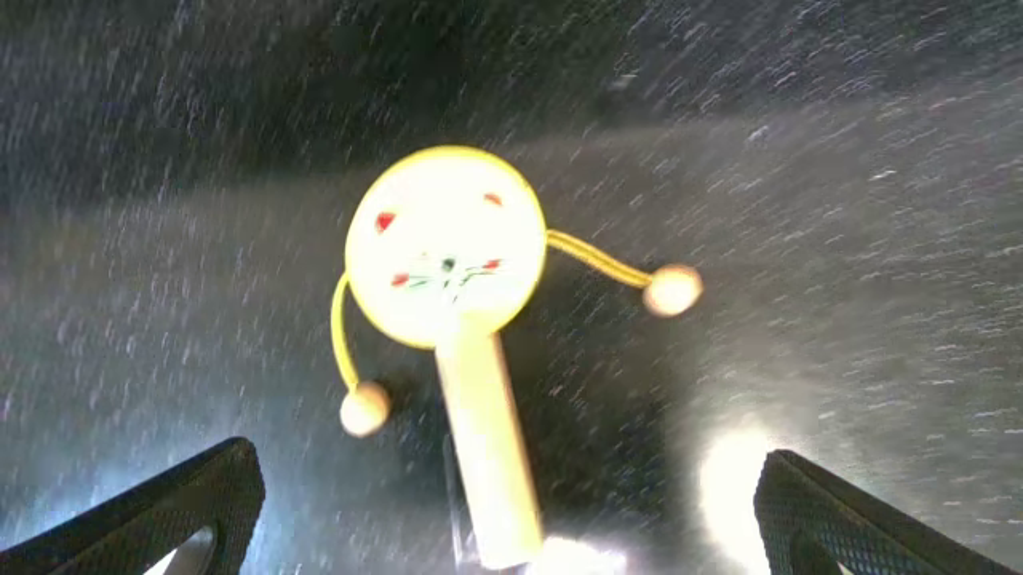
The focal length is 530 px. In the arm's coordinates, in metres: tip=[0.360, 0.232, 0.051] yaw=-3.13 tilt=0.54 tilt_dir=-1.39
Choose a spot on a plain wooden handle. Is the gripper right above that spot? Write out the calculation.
Plain wooden handle: pixel (470, 358)
Going straight down, the gripper lands at: (518, 433)
Offset right in the image ≈ -0.011 m
Offset up in the image ≈ 0.016 m
Image right, in the arm's axes = (cos(yaw), sin(yaw)) = (cos(-3.13), sin(-3.13)) = (-1.000, -0.012)
Image up, in the arm's axes = (-sin(yaw), cos(yaw)) = (0.012, -1.000)
Move = offset right × image right + offset up × image up = -0.011 × (-1.000, -0.012) + 0.016 × (0.012, -1.000) = (0.011, -0.016) m
Goal = tip + move = (0.360, 0.232) + (0.011, -0.016) = (0.371, 0.216) m
Length of the move = √(0.011² + (-0.016)²) = 0.019 m
Lined up (within 0.02 m)? 0.019 < 0.02, so yes
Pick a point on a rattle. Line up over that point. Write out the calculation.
Rattle: pixel (449, 240)
Going straight down, the gripper lands at: (518, 433)
Offset right in the image ≈ -0.017 m
Offset up in the image ≈ 0.042 m
Image right, in the arm's axes = (cos(yaw), sin(yaw)) = (cos(-3.13), sin(-3.13)) = (-1.000, -0.012)
Image up, in the arm's axes = (-sin(yaw), cos(yaw)) = (0.012, -1.000)
Move = offset right × image right + offset up × image up = -0.017 × (-1.000, -0.012) + 0.042 × (0.012, -1.000) = (0.018, -0.042) m
Goal = tip + move = (0.360, 0.232) + (0.018, -0.042) = (0.378, 0.190) m
Length of the move = √(0.018² + (-0.042)²) = 0.046 m
Lined up before moving (within 0.02 m)? 0.046 ≥ 0.02, so no
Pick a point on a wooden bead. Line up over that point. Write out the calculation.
Wooden bead: pixel (673, 293)
Going straight down, the gripper lands at: (518, 433)
Offset right in the image ≈ 0.035 m
Offset up in the image ≈ 0.032 m
Image right, in the arm's axes = (cos(yaw), sin(yaw)) = (cos(-3.13), sin(-3.13)) = (-1.000, -0.012)
Image up, in the arm's axes = (-sin(yaw), cos(yaw)) = (0.012, -1.000)
Move = offset right × image right + offset up × image up = 0.035 × (-1.000, -0.012) + 0.032 × (0.012, -1.000) = (-0.035, -0.032) m
Goal = tip + move = (0.360, 0.232) + (-0.035, -0.032) = (0.325, 0.200) m
Length of the move = √((-0.035)² + (-0.032)²) = 0.047 m
Lined up before moving (within 0.02 m)? 0.047 ≥ 0.02, so no
